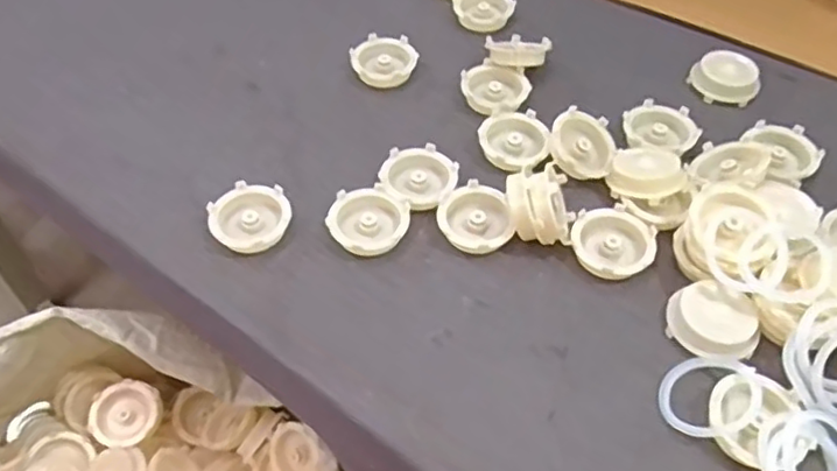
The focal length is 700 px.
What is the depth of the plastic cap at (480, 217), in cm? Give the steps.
Endpoints: (455, 189), (499, 248)
Physical size ≈ 5.4 cm
Apparent size = √((499 - 455)² + (248 - 189)²) = 74 px
Depth = focal length × physical size / apparent size = 700 × 5.4 / 74 = 51.1 cm
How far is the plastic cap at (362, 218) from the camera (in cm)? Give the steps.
Endpoints: (324, 221), (410, 221)
Physical size ≈ 6.3 cm
Apparent size = 410 - 324 = 86 px
Depth = focal length × physical size / apparent size = 700 × 6.3 / 86 = 51.3 cm
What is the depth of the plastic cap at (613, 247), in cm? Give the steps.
Endpoints: (571, 243), (657, 243)
Physical size ≈ 6.1 cm
Apparent size = 657 - 571 = 86 px
Depth = focal length × physical size / apparent size = 700 × 6.1 / 86 = 49.7 cm
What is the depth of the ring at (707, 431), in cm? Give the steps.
Endpoints: (661, 381), (756, 381)
Physical size ≈ 5.8 cm
Apparent size = 756 - 661 = 95 px
Depth = focal length × physical size / apparent size = 700 × 5.8 / 95 = 42.7 cm
